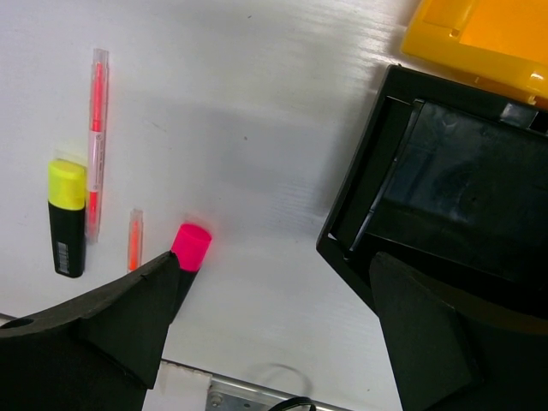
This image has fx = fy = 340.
Range to the pink highlighter at (191,247), in inches? Digits only.
Answer:
10.1
Range to the spot at (179,98), in inches? Digits only.
Answer:
8.8
Range to the spot at (130,220), in inches? Digits only.
Answer:
10.6
Range to the orange pencil at (97,141), in inches? Digits only.
Answer:
9.5
Range to the black bin at (445,188), in inches? Digits only.
Answer:
8.8
Range to the yellow-orange bin at (488,34), in inches? Digits only.
Answer:
7.2
